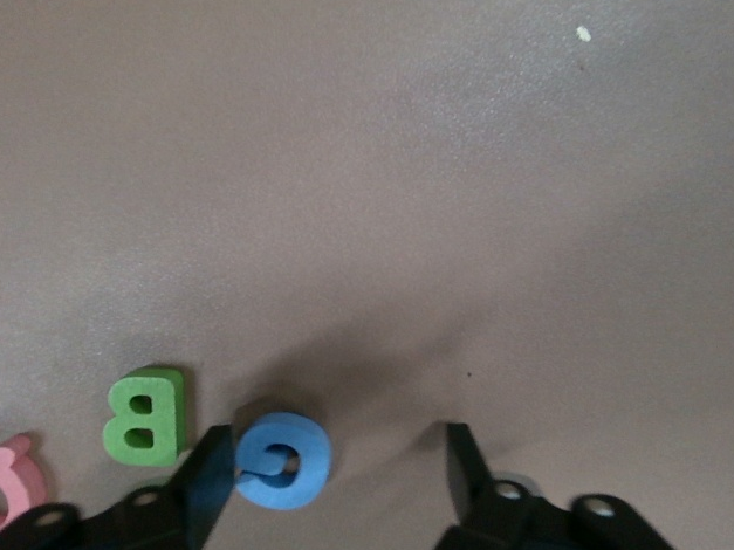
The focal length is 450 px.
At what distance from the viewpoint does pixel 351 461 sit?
15.7 cm

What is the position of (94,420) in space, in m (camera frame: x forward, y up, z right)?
(0.157, -0.051, -0.095)

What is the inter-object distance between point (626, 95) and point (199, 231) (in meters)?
0.142

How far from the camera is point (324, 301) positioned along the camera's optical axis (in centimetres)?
15.0

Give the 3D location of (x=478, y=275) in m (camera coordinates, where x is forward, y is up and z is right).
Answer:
(0.148, 0.000, 0.036)

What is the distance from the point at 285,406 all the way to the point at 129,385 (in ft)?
0.166

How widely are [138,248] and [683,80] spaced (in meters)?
0.181

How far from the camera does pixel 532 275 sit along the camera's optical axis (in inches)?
5.81

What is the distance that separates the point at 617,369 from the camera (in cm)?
15.1

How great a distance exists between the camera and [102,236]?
14.8 centimetres

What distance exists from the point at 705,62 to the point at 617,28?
0.097 feet

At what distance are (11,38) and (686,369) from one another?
0.796ft

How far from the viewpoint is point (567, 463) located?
156 millimetres

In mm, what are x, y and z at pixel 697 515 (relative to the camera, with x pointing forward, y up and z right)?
(158, -85, 116)

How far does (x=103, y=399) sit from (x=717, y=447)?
21.2 cm

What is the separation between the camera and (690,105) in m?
0.140

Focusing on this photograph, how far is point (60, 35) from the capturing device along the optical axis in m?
0.140

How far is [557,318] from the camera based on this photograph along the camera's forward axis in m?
0.149
